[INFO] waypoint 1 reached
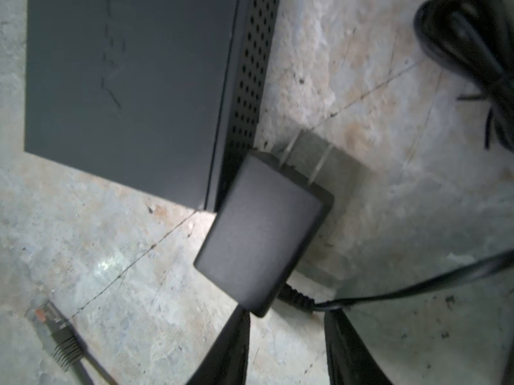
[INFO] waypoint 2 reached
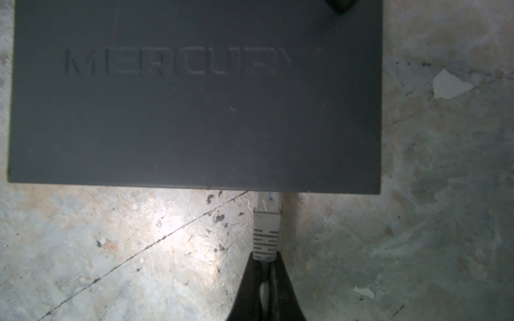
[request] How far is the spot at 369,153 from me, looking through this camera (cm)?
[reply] 7.7 centimeters
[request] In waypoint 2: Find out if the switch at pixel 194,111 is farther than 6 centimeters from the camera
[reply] yes
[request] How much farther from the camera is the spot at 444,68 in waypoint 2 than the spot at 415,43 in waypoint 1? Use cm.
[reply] 2.5 centimeters
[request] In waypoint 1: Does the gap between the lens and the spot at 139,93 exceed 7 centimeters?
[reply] yes
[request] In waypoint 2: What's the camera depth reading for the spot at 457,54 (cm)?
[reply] 9.7 centimeters
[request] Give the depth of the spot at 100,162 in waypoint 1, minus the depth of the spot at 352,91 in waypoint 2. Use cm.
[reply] 2.3 centimeters
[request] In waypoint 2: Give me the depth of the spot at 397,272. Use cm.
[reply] 9.6 centimeters
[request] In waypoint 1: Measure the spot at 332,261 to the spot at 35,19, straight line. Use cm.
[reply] 15.9 centimeters
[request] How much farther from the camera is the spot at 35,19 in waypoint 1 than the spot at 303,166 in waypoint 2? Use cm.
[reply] 2.6 centimeters
